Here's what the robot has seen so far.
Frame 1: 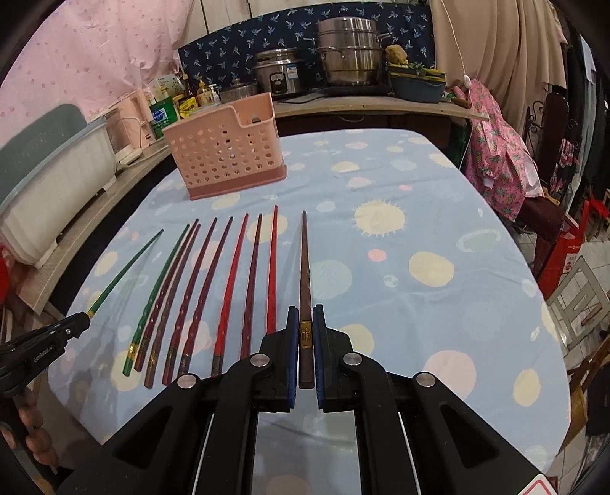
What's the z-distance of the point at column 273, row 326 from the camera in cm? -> about 19.4 cm
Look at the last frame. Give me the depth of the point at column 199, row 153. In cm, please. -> about 32.9 cm
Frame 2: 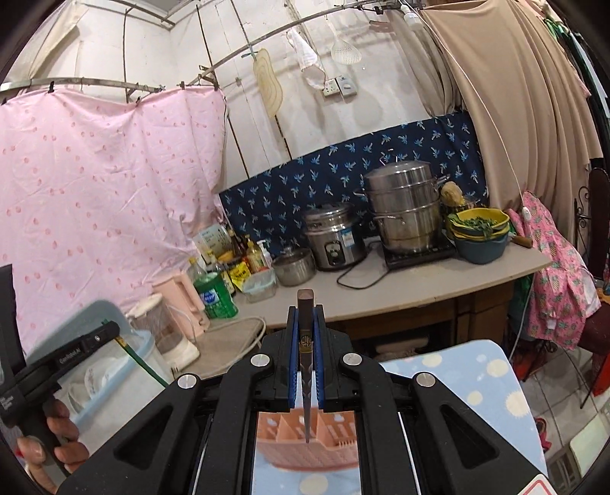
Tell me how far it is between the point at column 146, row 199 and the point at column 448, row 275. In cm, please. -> about 118.7 cm
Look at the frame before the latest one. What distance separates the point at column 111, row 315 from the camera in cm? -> about 22.8 cm
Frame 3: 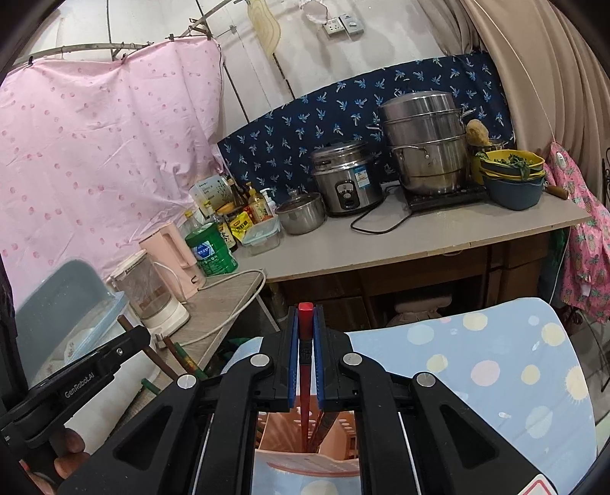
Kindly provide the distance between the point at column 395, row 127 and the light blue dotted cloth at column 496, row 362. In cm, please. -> about 65.4 cm
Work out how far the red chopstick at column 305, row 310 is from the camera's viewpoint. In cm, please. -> about 11.2 cm
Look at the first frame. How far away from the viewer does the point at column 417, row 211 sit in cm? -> about 26.9 cm
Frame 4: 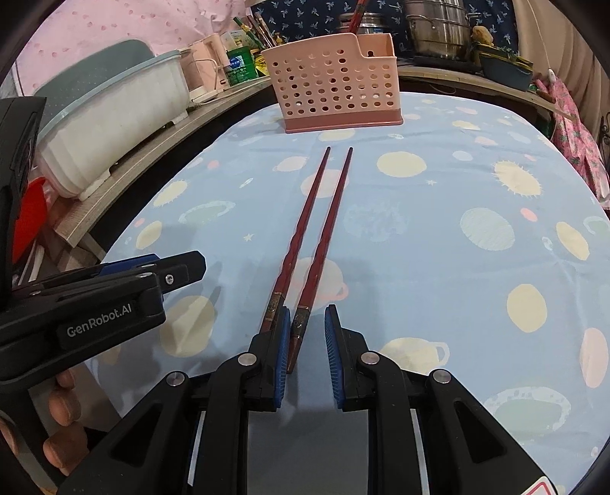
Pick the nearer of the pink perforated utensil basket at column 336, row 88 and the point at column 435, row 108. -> the pink perforated utensil basket at column 336, row 88
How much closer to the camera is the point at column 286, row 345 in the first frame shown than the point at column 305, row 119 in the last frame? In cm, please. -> 22.9 cm
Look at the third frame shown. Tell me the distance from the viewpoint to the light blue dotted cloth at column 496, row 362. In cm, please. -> about 24.1 cm
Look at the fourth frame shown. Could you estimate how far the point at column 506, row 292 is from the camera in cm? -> about 10.8 cm
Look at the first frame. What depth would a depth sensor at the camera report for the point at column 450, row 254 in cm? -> about 21.5 cm
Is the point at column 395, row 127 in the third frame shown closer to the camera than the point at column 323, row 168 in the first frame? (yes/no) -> no
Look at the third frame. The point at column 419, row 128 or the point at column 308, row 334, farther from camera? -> the point at column 419, row 128
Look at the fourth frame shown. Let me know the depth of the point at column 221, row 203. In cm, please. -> about 24.3 cm
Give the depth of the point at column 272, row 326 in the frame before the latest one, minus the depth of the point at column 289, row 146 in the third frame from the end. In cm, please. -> -45.2 cm
